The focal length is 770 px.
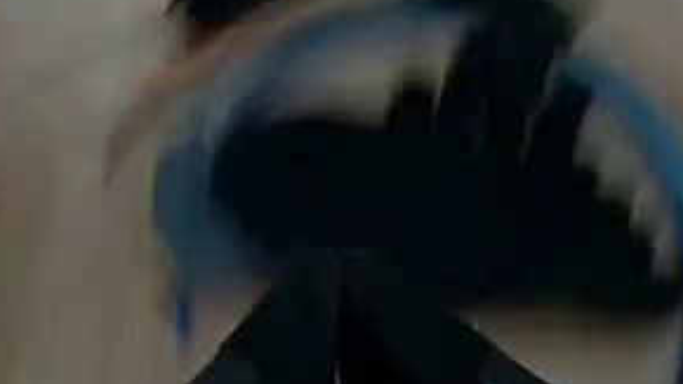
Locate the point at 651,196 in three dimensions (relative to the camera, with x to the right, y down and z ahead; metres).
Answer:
(0.129, 0.001, 0.337)

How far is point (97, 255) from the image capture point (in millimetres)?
335

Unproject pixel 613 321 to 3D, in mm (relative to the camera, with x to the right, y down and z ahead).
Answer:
(104, 50, 311)

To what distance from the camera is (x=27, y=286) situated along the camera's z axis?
32.9cm

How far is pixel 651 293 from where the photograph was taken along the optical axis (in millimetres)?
307

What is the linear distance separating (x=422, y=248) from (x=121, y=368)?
0.132 meters

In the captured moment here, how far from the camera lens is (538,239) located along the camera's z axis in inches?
11.64

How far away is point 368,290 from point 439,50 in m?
0.304

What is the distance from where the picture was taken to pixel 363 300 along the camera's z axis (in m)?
0.088

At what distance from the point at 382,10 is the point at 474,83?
0.069m

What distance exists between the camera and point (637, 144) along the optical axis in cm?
35.0

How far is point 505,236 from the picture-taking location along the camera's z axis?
0.968 feet

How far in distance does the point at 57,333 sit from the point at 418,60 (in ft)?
0.689

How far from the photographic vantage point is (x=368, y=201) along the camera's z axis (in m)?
0.299

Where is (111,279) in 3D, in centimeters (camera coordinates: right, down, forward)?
(-10.1, 3.8, 32.9)

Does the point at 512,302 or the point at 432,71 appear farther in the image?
the point at 432,71

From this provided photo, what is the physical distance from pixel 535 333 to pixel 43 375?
0.656 ft

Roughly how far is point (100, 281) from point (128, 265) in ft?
0.046

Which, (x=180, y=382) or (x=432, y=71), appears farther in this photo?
(x=432, y=71)

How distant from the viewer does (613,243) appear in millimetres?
306
